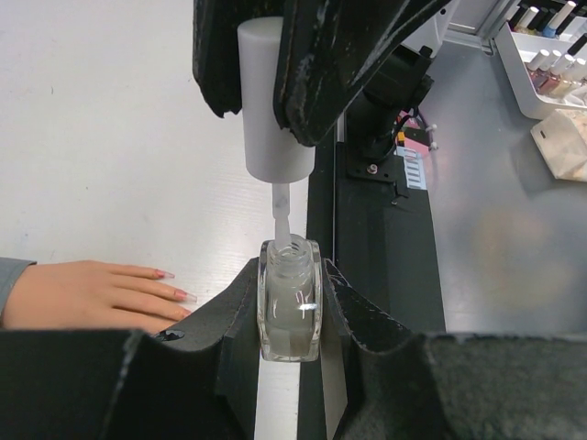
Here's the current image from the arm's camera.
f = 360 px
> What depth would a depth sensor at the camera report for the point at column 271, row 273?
4.6 inches
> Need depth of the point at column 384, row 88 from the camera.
16.2 inches
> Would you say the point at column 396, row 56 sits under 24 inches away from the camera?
Yes
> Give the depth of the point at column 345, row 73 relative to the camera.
2.5 inches
